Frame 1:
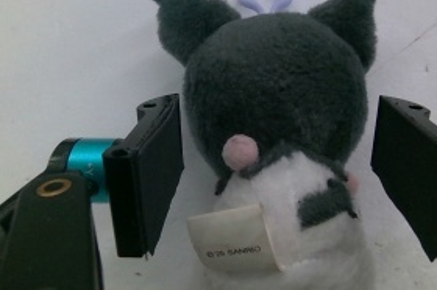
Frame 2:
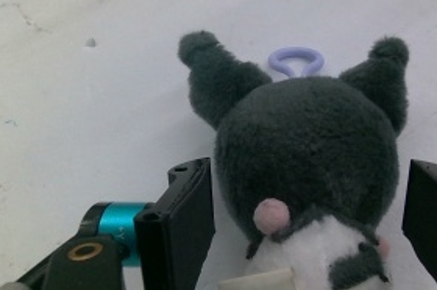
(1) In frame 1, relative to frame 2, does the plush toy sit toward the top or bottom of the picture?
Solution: top
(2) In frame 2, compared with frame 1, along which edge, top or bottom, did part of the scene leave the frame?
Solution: bottom
